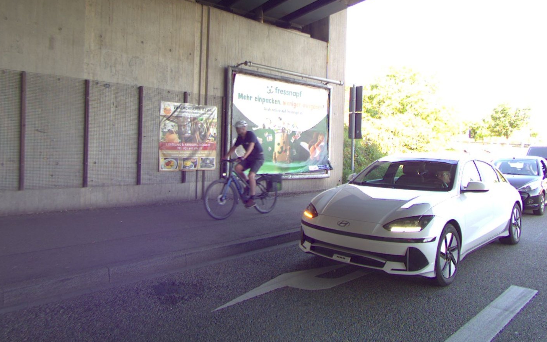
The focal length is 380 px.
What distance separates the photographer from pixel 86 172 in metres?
7.32

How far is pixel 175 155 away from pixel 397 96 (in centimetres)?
5401

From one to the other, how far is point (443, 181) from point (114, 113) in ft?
20.1

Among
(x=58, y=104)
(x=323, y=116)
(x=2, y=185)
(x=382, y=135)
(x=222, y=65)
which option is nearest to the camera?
(x=2, y=185)

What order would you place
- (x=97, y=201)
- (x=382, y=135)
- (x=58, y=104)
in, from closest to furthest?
(x=58, y=104), (x=97, y=201), (x=382, y=135)

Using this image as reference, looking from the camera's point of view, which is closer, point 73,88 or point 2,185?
point 2,185

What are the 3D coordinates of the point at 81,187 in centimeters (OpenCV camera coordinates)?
(-369, 30, 733)

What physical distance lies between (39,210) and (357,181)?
18.3 ft

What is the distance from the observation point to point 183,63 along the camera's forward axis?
855 centimetres

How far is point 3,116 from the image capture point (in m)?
6.41

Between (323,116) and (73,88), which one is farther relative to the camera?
(323,116)

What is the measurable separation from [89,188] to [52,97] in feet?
5.80

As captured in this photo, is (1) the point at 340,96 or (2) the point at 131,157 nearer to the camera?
(2) the point at 131,157

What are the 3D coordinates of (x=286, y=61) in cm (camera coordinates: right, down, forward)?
(37, -296, 1063)

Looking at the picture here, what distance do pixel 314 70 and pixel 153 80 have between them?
16.9ft

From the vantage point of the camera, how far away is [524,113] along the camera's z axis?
160 feet

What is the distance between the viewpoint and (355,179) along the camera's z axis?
6.03 meters

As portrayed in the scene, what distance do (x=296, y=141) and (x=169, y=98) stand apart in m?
3.97

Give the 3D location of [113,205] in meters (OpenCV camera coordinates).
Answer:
(-3.23, 0.67, 7.75)

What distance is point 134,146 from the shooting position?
7.96m

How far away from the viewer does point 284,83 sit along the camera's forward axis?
10.5 metres

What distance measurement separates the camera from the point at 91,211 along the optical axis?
7095 mm

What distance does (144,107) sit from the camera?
26.4 ft
